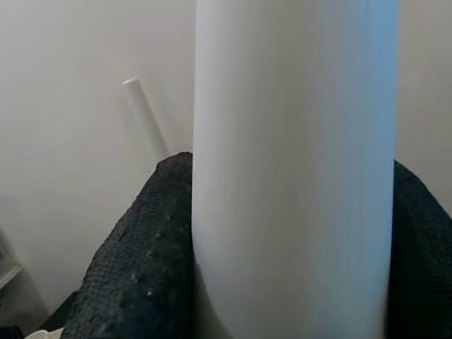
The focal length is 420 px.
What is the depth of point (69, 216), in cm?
80.7
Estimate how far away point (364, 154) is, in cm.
6.0
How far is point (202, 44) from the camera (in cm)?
6.5
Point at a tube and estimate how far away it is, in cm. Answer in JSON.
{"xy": [297, 127], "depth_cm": 5.7}
